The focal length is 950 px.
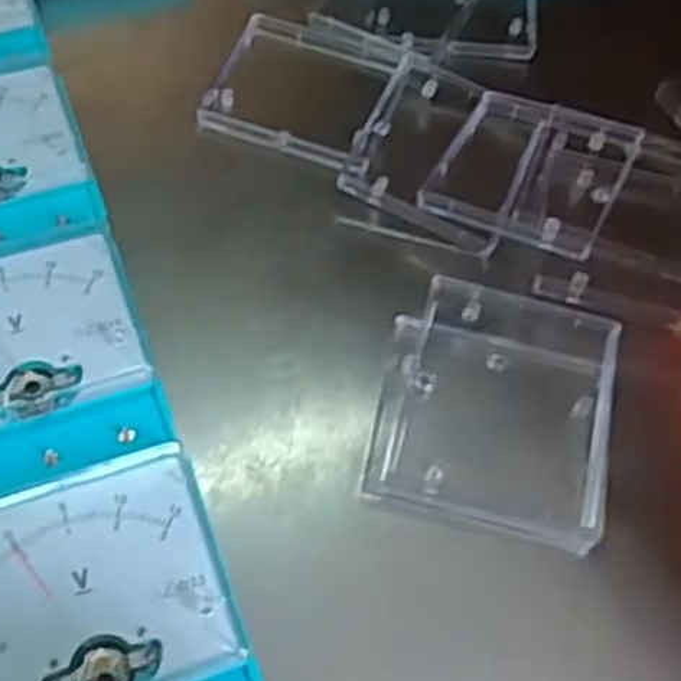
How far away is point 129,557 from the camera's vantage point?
34.7cm

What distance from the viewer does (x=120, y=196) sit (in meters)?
0.457

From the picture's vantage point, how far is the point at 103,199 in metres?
0.441

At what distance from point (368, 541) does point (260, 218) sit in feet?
0.558

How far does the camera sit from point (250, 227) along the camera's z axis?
46.9cm

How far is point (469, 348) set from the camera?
1.466 feet

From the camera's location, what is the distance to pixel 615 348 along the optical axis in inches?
16.99

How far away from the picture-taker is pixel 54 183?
1.433 ft

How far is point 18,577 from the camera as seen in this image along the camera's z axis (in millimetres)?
340

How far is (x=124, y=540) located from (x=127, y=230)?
159 millimetres

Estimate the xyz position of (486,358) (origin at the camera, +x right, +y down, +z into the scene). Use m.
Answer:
(0.066, 0.007, 0.445)

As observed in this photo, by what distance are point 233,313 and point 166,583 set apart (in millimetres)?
139

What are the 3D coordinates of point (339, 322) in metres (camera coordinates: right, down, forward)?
(-0.001, -0.009, 0.449)

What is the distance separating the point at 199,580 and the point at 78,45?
13.04 inches

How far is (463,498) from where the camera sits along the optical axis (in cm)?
41.2

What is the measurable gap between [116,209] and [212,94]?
101 millimetres

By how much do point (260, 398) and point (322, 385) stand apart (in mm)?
29

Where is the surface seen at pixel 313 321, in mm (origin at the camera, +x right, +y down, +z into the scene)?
(-13, -10, 448)
